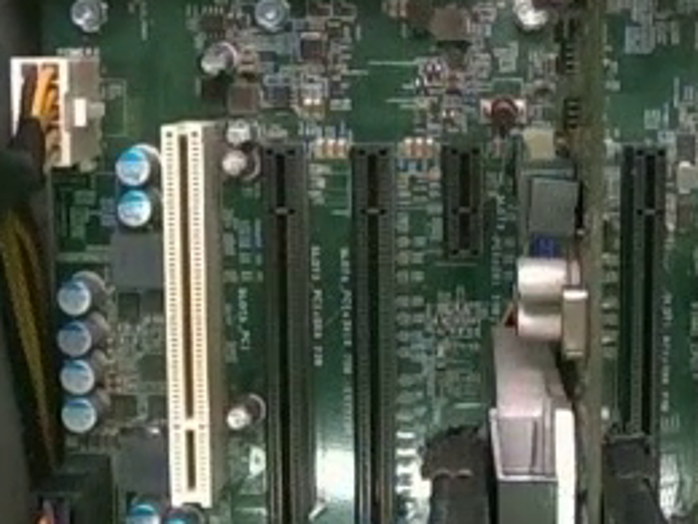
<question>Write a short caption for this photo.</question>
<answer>Expansion slots on a computer circuit board</answer>
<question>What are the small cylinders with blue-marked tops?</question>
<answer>Capacitors</answer>
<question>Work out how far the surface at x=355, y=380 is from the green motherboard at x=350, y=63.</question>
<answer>7.3cm</answer>
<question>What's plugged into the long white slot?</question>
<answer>Nothing, that slot is empty.</answer>
